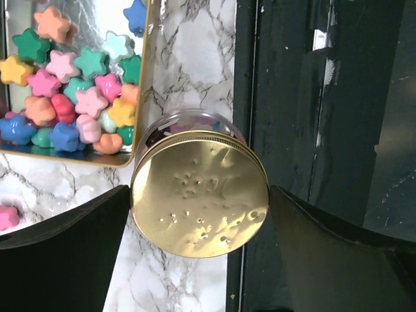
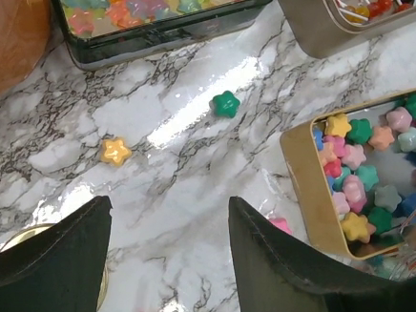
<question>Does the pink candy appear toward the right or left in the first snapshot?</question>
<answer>left</answer>
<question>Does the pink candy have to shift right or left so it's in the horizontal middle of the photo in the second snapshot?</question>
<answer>left</answer>
